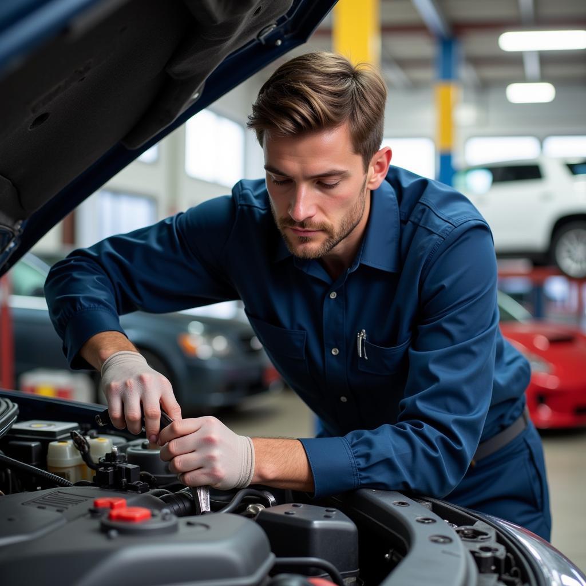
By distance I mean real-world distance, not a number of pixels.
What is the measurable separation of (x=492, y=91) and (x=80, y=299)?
13119 mm

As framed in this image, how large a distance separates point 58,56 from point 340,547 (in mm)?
714

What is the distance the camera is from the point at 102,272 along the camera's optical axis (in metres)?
1.63

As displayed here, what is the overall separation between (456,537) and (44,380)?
382 cm

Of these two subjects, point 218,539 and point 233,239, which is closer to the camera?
point 218,539

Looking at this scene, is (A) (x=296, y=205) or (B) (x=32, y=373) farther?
(B) (x=32, y=373)

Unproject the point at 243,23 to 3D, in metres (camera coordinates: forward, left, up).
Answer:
(1.16, 0.08, 0.43)

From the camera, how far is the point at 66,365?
4.81 metres

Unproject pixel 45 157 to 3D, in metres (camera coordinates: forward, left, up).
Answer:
(1.30, 0.44, 0.24)

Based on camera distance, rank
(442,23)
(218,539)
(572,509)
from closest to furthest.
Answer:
(218,539), (572,509), (442,23)

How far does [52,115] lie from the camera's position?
3.76 feet

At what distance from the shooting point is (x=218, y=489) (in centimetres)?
122

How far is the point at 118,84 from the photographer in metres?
1.22

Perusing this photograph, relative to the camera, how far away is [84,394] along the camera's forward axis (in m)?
4.26

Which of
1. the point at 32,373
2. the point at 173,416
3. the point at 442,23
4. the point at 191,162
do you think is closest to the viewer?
the point at 173,416

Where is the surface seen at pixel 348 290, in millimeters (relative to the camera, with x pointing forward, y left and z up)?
(1500, -115, 4)

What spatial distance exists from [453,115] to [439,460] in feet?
27.5

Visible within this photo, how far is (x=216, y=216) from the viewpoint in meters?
1.66

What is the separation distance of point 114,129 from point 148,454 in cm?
62

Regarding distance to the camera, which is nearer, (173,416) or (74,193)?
(173,416)

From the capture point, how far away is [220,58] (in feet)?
4.25

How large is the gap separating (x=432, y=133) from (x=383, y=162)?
1239cm

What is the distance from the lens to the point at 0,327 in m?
4.57
